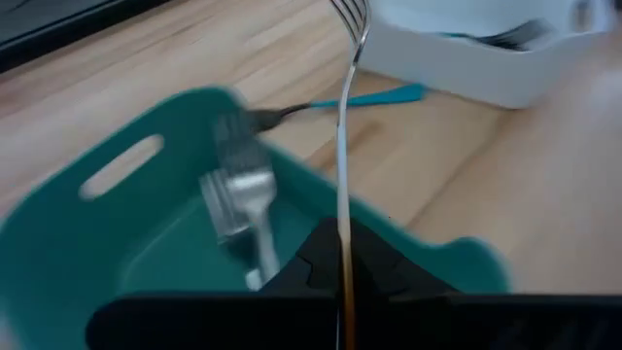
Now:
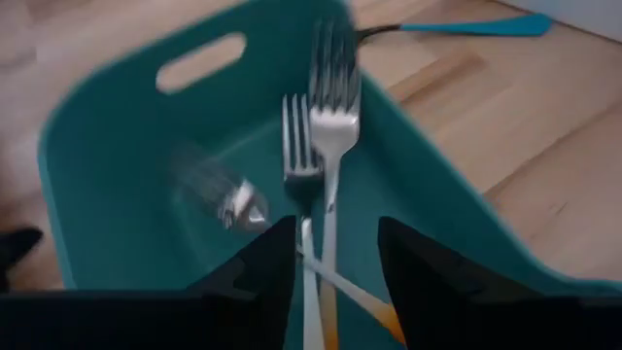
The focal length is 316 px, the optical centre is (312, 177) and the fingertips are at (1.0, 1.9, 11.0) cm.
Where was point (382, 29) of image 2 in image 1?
[297, 108]
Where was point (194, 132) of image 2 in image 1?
[125, 224]
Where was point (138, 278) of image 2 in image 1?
out of view
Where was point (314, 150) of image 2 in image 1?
[237, 210]
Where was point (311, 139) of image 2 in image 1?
[233, 203]
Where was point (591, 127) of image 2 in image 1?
[467, 168]
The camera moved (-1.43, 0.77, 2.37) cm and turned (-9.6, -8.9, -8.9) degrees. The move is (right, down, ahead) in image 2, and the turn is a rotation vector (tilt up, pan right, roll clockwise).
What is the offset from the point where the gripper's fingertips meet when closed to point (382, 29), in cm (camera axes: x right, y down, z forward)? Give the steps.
In image 1: (297, 108)
Lens distortion: small
Without the rotation = (297, 108) rotated by (9.6, 8.9, 8.9) degrees = (363, 52)
Shift in y = 52 - 29 = 23 px
Pixels from centre = 52 - 177 = -125 px
Depth = (focal length * move down - pixels from centre * move ahead) / shift = (316 * 0.77 - (-125) * 2.37) / 23 = (243.32 - (-296.25)) / 23 = 539.57 / 23 = 23.5 cm
Right of the camera = (x - centre x) * depth / focal length = (382 - 312) * 23.5 / 316 = 5.2 cm
Down from the camera = (y - centre y) * depth / focal length = (29 - 177) * 23.5 / 316 = -11.0 cm
From the fingertips = (right, down, depth) - fingertips = (5.2, -11.0, 23.5) - (1.0, 1.9, 11.0) = (4.2, -12.9, 12.5) cm
Would the fingertips close on that exact spot? no
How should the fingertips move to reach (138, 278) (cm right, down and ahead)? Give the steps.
In image 1: out of view, so can't triangulate
Estimated depth ~ 12.7 cm
Right of the camera = (x - centre x) * depth / focal length = (138 - 312) * 12.7 / 316 = -7.0 cm
Down from the camera = (y - centre y) * depth / focal length = (278 - 177) * 12.7 / 316 = 4.1 cm
From the fingertips = (right, down, depth) - fingertips = (-7.0, 4.1, 12.7) - (1.0, 1.9, 11.0) = (-8.0, 2.2, 1.7) cm
Would the fingertips close on that exact spot? no
